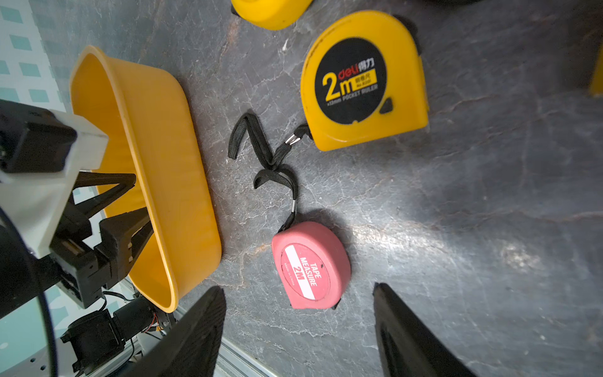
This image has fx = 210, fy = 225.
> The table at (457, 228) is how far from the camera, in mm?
112 millimetres from the camera.
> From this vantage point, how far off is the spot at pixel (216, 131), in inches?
8.2 inches or so.
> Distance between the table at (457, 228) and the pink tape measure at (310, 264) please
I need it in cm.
Somewhere around 9.1 centimetres.
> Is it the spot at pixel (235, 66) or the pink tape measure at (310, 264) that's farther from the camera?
The spot at pixel (235, 66) is further.
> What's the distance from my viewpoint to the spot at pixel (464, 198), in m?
That's 0.107 metres.
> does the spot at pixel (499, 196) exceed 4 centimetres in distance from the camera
Yes
